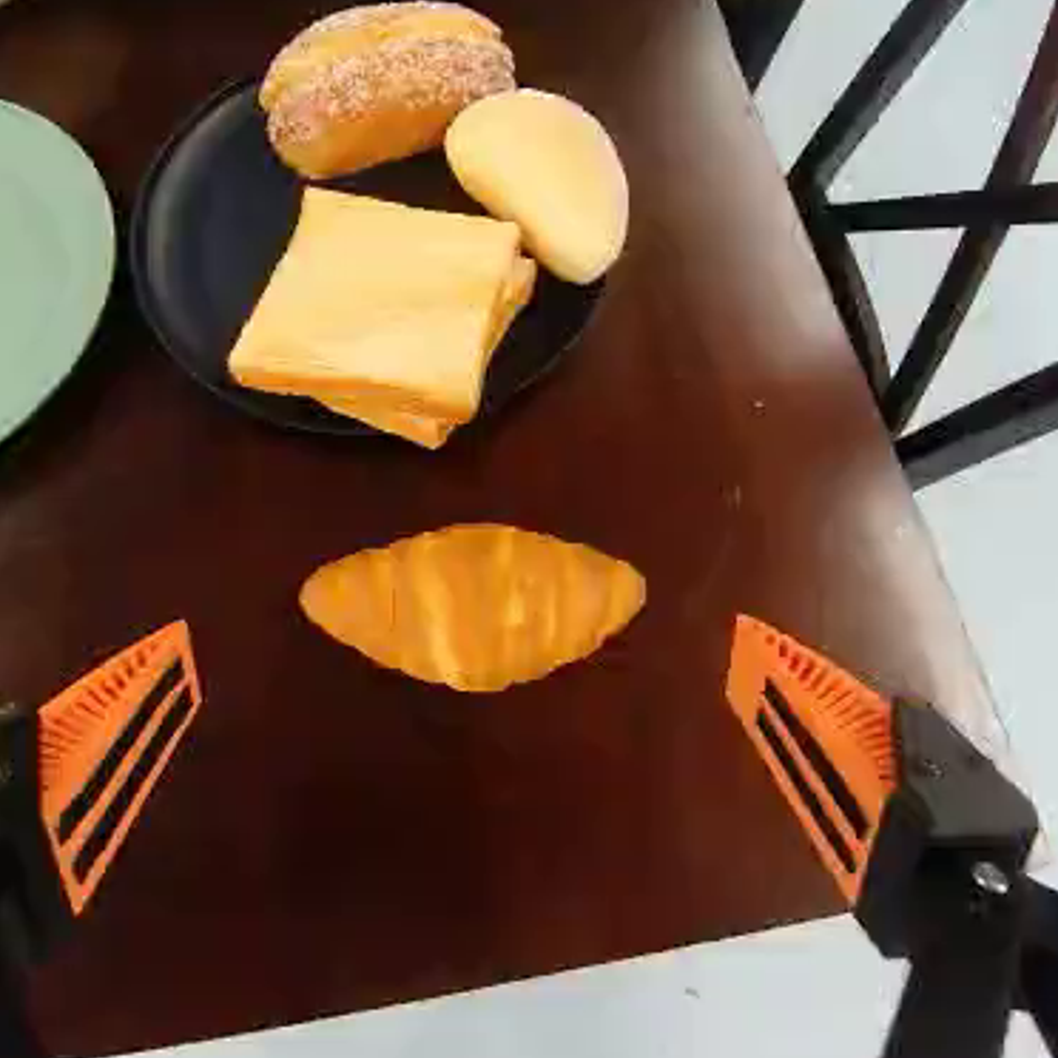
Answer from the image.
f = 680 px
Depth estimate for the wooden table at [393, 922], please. about 26.4 centimeters
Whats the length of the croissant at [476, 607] about 14.0 centimeters
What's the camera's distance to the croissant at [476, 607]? about 26.2 centimeters
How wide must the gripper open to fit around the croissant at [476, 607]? about 6.7 centimeters
